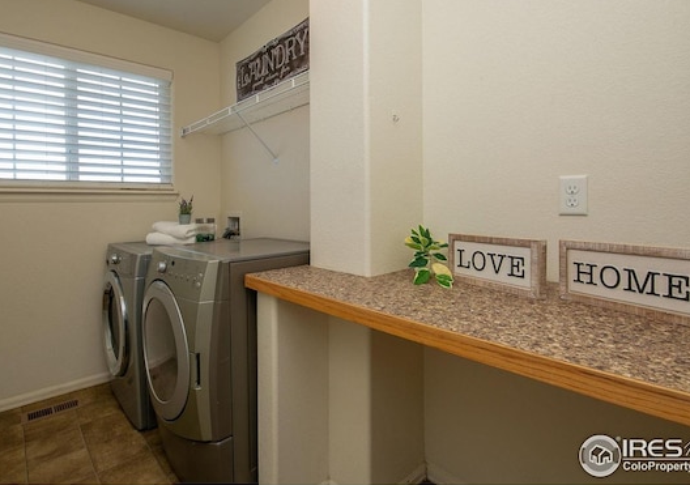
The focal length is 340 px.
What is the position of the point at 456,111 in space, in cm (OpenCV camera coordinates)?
(41, -49, 127)

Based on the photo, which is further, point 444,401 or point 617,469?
point 444,401

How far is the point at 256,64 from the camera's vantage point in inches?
84.7

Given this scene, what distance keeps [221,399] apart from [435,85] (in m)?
1.41

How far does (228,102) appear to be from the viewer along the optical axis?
2497mm

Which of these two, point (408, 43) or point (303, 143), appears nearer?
point (408, 43)

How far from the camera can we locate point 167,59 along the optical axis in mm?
2325

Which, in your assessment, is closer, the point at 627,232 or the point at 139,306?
the point at 627,232

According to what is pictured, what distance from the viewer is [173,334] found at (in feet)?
4.44

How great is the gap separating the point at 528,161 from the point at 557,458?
92 centimetres

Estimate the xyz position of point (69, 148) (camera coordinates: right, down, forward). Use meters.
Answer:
(-1.73, -0.59, 2.00)

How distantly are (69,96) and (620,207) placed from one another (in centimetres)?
278

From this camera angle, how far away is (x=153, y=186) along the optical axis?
91.7 inches

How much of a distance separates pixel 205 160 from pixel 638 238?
8.32 ft

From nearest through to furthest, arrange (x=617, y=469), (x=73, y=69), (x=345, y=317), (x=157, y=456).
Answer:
(x=345, y=317) < (x=617, y=469) < (x=157, y=456) < (x=73, y=69)

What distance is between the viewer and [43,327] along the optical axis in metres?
1.98

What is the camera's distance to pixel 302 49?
1.81 m

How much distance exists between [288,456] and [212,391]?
1.17 ft

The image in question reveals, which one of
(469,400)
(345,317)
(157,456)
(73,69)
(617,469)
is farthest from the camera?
(73,69)

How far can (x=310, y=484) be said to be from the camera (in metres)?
1.33

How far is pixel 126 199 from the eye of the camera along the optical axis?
87.1 inches

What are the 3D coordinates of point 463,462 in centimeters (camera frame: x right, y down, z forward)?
(44, 83, 139)

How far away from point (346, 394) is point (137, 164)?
206 cm
